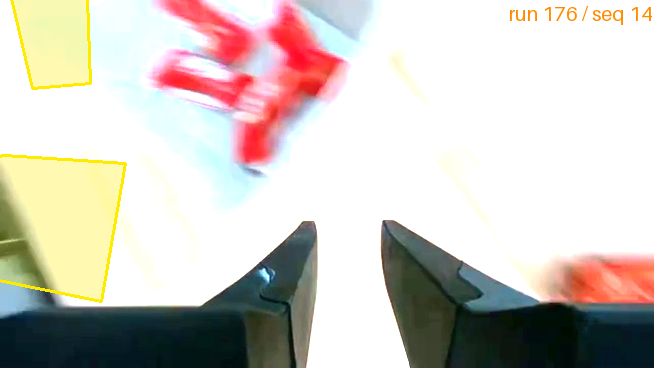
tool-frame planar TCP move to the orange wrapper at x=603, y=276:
Right 137 mm and down 53 mm
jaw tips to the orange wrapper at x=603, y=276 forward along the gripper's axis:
51 mm
